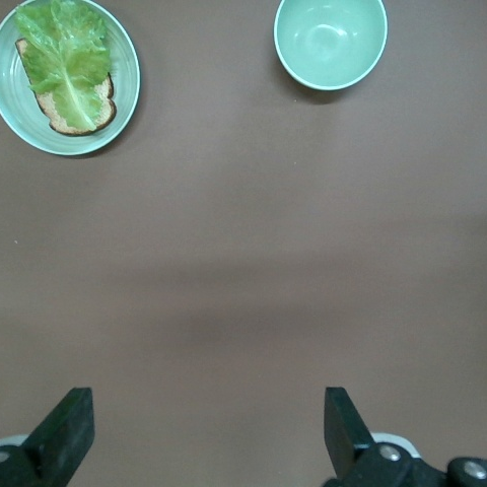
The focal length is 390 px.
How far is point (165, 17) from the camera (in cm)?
51.2
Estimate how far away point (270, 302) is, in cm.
57.4
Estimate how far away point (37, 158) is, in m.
0.548
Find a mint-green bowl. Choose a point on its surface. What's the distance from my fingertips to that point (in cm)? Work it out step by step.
Where the fingertips would meet: at (209, 396), depth ≈ 16.4 cm
Mint-green bowl: at (329, 41), depth ≈ 50.4 cm
Forward = object depth − fingertip depth = 50.4 − 16.4 = 34.0 cm
Right of the fingertips ≈ 13.2 cm
Down from the fingertips ≈ -32.9 cm
Total distance = √(forward² + right² + down²) = √(34.0² + 13.2² + (-32.9)²) = 49.1 cm
